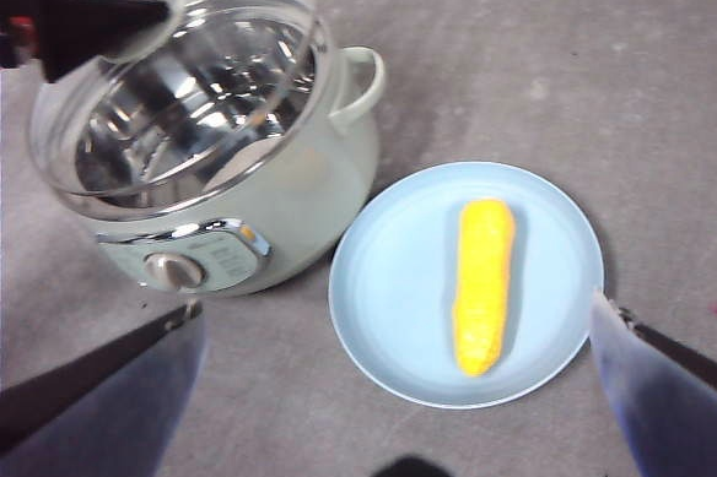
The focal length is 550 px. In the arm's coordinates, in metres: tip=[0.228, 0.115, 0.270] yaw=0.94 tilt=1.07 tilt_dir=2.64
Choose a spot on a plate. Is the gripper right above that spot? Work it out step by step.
Plate: pixel (379, 272)
Going straight down, the gripper lands: below the picture
Error right in the picture ≈ -0.074 m
Error up in the picture ≈ 0.174 m
Picture right, in the arm's axes = (cos(yaw), sin(yaw)) = (cos(0.94), sin(0.94)) = (0.590, 0.808)
Picture up, in the arm's axes = (-sin(yaw), cos(yaw)) = (-0.808, 0.590)
Move = error right × picture right + error up × picture up = -0.074 × (0.590, 0.808) + 0.174 × (-0.808, 0.590) = (-0.184, 0.043) m
Goal = tip + move = (0.228, 0.115) + (-0.184, 0.043) = (0.044, 0.158) m
Length of the move = √((-0.184)² + 0.043²) = 0.189 m
Lined up (within 0.02 m)? 0.189 ≥ 0.02, so no
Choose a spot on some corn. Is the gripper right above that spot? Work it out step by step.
Corn: pixel (481, 282)
Going straight down, the gripper lands: below the picture
Error right in the picture ≈ 0.008 m
Error up in the picture ≈ 0.136 m
Picture right, in the arm's axes = (cos(yaw), sin(yaw)) = (cos(0.94), sin(0.94)) = (0.590, 0.808)
Picture up, in the arm's axes = (-sin(yaw), cos(yaw)) = (-0.808, 0.590)
Move = error right × picture right + error up × picture up = 0.008 × (0.590, 0.808) + 0.136 × (-0.808, 0.590) = (-0.105, 0.087) m
Goal = tip + move = (0.228, 0.115) + (-0.105, 0.087) = (0.123, 0.202) m
Length of the move = √((-0.105)² + 0.087²) = 0.136 m
Lined up (within 0.02 m)? 0.136 ≥ 0.02, so no
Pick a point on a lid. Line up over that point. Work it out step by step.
Lid: pixel (184, 65)
Going straight down, the gripper lands: below the picture
Error right in the picture ≈ -0.233 m
Error up in the picture ≈ 0.348 m
Picture right, in the arm's axes = (cos(yaw), sin(yaw)) = (cos(0.94), sin(0.94)) = (0.590, 0.808)
Picture up, in the arm's axes = (-sin(yaw), cos(yaw)) = (-0.808, 0.590)
Move = error right × picture right + error up × picture up = -0.233 × (0.590, 0.808) + 0.348 × (-0.808, 0.590) = (-0.419, 0.017) m
Goal = tip + move = (0.228, 0.115) + (-0.419, 0.017) = (-0.191, 0.132) m
Length of the move = √((-0.419)² + 0.017²) = 0.419 m
Lined up to begin with (within 0.02 m)? 0.419 ≥ 0.02, so no
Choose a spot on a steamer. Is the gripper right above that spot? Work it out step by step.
Steamer: pixel (282, 199)
Going straight down, the gripper lands: below the picture
Error right in the picture ≈ -0.120 m
Error up in the picture ≈ 0.183 m
Picture right, in the arm's axes = (cos(yaw), sin(yaw)) = (cos(0.94), sin(0.94)) = (0.590, 0.808)
Picture up, in the arm's axes = (-sin(yaw), cos(yaw)) = (-0.808, 0.590)
Move = error right × picture right + error up × picture up = -0.120 × (0.590, 0.808) + 0.183 × (-0.808, 0.590) = (-0.219, 0.011) m
Goal = tip + move = (0.228, 0.115) + (-0.219, 0.011) = (0.009, 0.126) m
Length of the move = √((-0.219)² + 0.011²) = 0.219 m
Lined up (within 0.02 m)? 0.219 ≥ 0.02, so no
